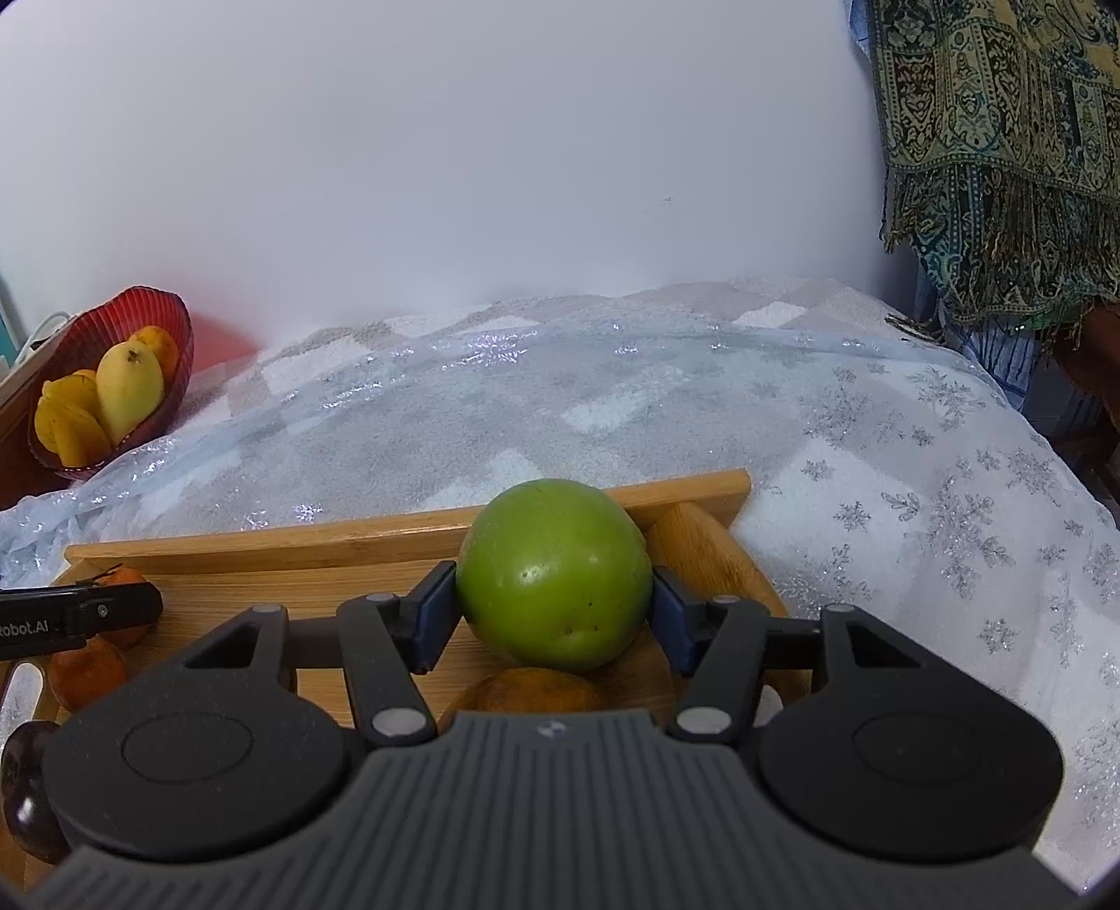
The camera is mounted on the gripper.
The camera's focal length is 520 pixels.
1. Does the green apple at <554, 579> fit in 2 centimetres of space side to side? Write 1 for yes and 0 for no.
0
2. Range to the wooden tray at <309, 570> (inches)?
8.0 inches
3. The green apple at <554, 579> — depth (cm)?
11.0 centimetres
